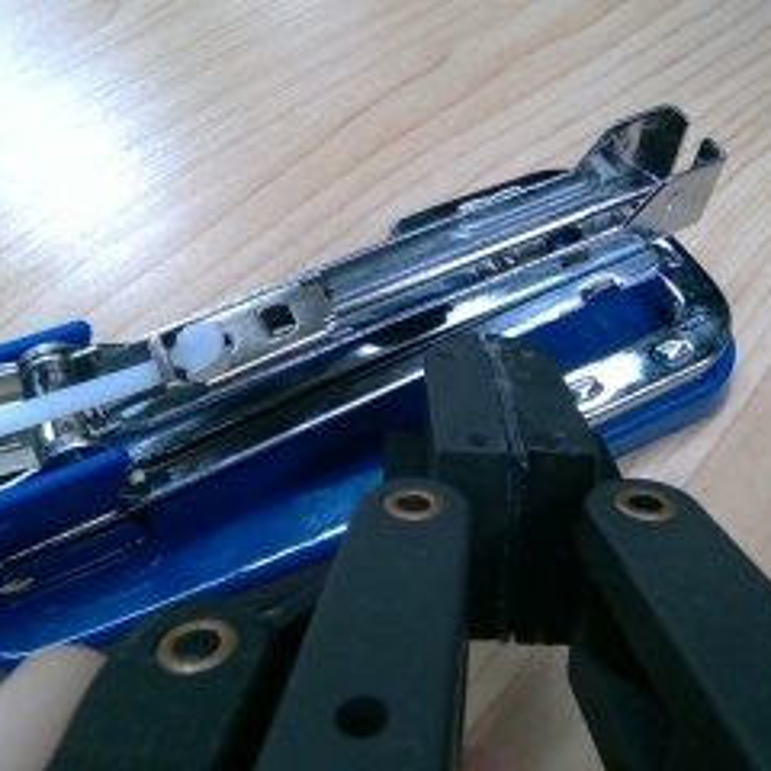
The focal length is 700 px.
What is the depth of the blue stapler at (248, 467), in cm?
10.2
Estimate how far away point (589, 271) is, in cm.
11.5
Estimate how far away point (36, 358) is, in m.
0.095
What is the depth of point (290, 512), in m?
0.106
